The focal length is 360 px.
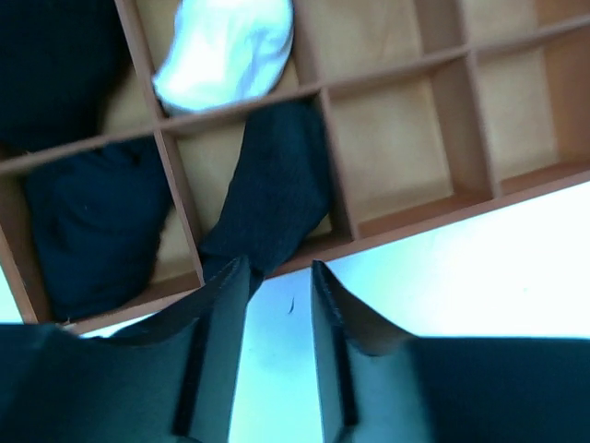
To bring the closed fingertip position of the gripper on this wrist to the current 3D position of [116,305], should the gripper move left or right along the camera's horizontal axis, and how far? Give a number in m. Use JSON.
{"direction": "left", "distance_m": 0.086}

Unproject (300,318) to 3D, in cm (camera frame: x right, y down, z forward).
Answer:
(0.4, 6.4, 24.5)

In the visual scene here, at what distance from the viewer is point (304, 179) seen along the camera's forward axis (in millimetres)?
186

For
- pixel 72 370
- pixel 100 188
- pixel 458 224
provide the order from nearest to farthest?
1. pixel 72 370
2. pixel 100 188
3. pixel 458 224

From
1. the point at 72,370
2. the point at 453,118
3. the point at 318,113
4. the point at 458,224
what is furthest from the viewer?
the point at 458,224

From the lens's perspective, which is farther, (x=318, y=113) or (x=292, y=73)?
(x=292, y=73)

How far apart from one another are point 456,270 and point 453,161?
0.08 meters

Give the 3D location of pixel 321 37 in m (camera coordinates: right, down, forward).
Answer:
(0.017, -0.115, 0.222)

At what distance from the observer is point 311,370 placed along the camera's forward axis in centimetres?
25.1

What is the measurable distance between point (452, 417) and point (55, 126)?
0.20 meters

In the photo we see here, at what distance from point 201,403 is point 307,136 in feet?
0.46

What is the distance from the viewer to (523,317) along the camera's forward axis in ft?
0.88

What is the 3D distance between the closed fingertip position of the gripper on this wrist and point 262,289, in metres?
0.09

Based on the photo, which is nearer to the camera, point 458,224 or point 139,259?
point 139,259

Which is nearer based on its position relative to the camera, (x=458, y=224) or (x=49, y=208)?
(x=49, y=208)

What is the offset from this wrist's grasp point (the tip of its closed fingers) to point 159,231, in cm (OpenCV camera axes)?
(-6.7, -1.4, 4.7)

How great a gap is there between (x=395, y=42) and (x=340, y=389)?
22.6 cm

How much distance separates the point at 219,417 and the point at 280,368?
6.22 inches

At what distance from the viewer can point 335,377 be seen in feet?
0.24

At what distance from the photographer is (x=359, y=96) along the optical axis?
0.23 meters

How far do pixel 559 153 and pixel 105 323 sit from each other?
1.004 feet

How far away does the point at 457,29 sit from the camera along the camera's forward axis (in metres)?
0.19

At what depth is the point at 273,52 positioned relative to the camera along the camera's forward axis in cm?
19.1

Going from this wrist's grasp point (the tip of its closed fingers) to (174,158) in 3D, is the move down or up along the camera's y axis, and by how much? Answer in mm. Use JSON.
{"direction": "up", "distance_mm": 53}

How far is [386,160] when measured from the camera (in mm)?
237

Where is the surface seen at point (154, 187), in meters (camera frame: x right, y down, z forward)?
(-0.069, -0.018, 0.178)

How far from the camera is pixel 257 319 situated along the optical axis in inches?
9.50
